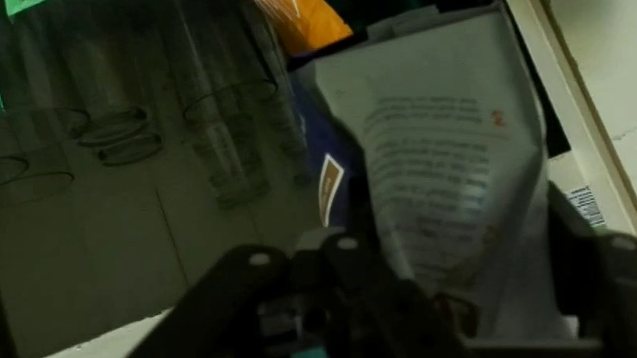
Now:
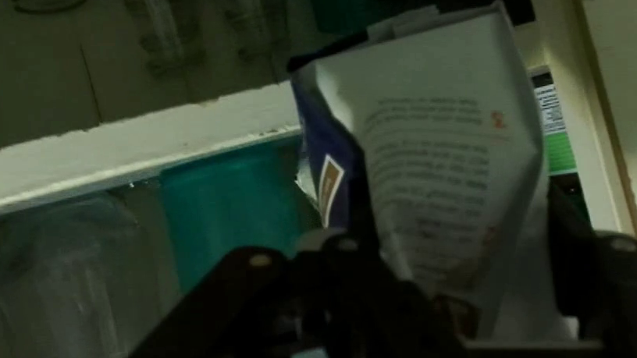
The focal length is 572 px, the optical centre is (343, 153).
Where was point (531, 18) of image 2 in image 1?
[566, 148]
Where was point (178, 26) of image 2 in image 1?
[241, 163]
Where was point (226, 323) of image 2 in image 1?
on the gripper
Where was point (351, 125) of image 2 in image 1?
moved
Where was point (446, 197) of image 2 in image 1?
moved
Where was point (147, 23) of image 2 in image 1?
[215, 163]
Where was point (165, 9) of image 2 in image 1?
[229, 150]
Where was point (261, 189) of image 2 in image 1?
hidden
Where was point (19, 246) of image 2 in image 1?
out of view
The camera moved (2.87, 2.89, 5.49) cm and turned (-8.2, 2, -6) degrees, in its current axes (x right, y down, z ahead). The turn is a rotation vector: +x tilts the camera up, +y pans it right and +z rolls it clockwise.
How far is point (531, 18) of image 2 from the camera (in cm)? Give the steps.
Same point in image 1: (566, 148)
Lens distortion: small
With the camera's turn undone = (566, 148) rotated by (8.2, -2, 6) degrees = (549, 89)
Parallax in y = 89 - 18 = 71 px
Pixels from centre = 89 - 153 = -64 px
Depth = (focal length * move down - pixels from centre * move ahead) / parallax = (572 * 2.89 - (-64) * 5.49) / 71 = (1653.08 - (-351.36)) / 71 = 2004.44 / 71 = 28.2 cm
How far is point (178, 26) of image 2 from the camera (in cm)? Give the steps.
Same point in image 1: (241, 163)
Lens distortion: small
With the camera's turn undone = (241, 163) rotated by (8.2, -2, 6) degrees = (223, 69)
Parallax in x = 223 - 178 = 45 px
Pixels from centre = 223 - 343 = -120 px
Depth = (focal length * move right - pixels from centre * move ahead) / parallax = (572 * 2.87 - (-120) * 5.49) / 45 = (1641.64 - (-658.8)) / 45 = 2300.44 / 45 = 51.1 cm
